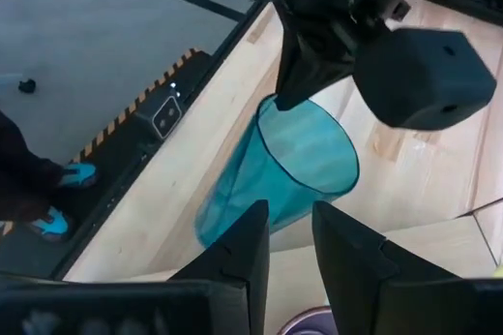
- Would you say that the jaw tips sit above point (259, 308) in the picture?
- Yes.
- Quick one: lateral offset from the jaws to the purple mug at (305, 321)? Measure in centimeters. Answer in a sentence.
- Measured sideways from the fingers, the position of the purple mug at (305, 321) is 2.1 centimeters to the right.
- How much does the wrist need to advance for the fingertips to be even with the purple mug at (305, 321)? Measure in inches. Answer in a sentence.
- Along the gripper's pointing direction, the purple mug at (305, 321) lies ahead of the fingertips by 4.2 inches.
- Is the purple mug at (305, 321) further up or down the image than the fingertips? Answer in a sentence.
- The purple mug at (305, 321) is further down in the image.
